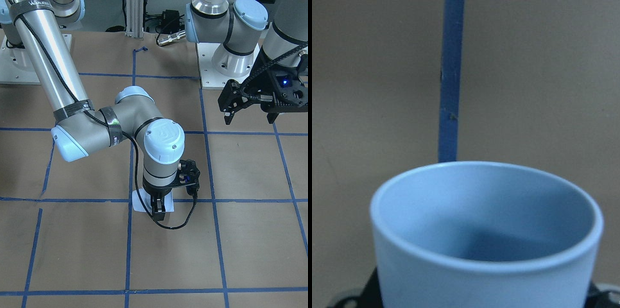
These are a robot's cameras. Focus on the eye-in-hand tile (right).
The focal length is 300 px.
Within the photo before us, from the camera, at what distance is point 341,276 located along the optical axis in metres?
0.172

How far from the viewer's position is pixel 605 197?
0.584 feet

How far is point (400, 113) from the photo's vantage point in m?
0.162

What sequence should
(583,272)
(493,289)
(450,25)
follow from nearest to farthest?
(493,289) → (583,272) → (450,25)

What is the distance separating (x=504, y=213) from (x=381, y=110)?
8.7cm

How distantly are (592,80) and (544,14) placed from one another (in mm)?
44

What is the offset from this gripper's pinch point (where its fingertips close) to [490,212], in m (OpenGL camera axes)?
(0.010, 0.027, 0.000)

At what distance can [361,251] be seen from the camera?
0.171 metres

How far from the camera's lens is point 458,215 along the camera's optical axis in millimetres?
159

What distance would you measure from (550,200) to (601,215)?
3.8 cm

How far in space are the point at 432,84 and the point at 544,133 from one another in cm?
6.7

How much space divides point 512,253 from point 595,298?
0.191 ft

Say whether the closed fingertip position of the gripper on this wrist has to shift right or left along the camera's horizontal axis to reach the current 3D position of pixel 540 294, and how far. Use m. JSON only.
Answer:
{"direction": "right", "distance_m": 0.022}

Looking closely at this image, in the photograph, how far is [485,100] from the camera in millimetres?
165

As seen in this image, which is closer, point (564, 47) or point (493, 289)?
point (493, 289)

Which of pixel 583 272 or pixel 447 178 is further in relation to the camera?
pixel 447 178

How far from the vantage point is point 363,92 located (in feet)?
0.521

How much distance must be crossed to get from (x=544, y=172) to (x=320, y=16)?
14.8cm

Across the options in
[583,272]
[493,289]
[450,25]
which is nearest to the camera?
[493,289]

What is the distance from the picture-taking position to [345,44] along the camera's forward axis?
0.155 meters

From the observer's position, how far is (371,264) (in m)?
0.172

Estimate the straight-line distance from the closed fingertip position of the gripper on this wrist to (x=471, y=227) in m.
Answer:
0.018

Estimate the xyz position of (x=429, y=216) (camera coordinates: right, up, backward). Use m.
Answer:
(-0.019, -0.032, -0.152)

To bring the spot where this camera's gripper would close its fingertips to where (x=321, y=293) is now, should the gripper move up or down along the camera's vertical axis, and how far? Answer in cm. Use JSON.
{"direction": "down", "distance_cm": 2.5}

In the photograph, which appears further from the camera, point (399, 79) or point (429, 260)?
point (399, 79)

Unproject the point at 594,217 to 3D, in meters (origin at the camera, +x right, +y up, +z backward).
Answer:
(0.075, -0.037, -0.177)

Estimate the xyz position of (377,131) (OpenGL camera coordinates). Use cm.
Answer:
(-4.9, 1.3, -16.2)
